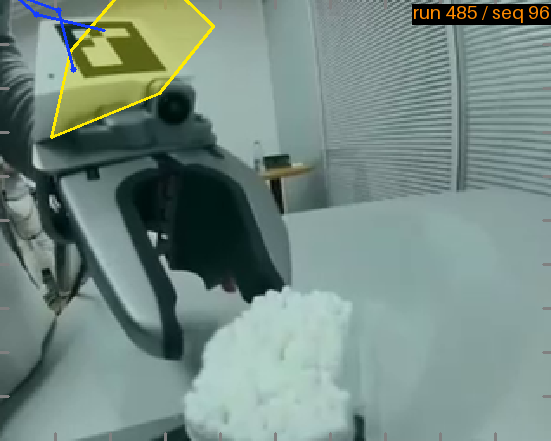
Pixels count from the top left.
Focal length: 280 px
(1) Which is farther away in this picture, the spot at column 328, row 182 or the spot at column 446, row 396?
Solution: The spot at column 328, row 182.
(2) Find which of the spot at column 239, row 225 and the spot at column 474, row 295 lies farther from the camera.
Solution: The spot at column 474, row 295.
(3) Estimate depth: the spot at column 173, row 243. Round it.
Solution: Approx. 18cm.
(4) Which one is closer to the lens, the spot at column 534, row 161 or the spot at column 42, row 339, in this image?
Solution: The spot at column 42, row 339.
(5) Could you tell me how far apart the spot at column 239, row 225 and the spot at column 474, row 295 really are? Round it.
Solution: Approx. 21cm.
